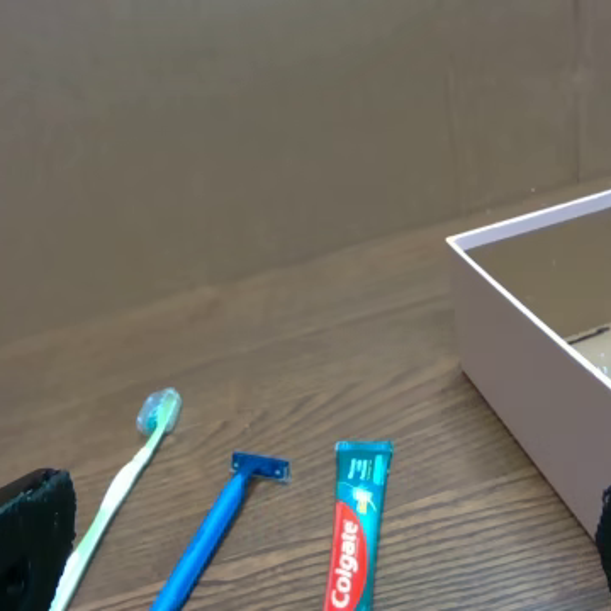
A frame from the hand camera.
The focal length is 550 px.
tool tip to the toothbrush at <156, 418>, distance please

343 millimetres

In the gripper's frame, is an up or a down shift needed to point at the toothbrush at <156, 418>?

down

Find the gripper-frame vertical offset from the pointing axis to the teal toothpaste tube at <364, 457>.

155 millimetres down

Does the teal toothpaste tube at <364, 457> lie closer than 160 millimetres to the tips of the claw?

no

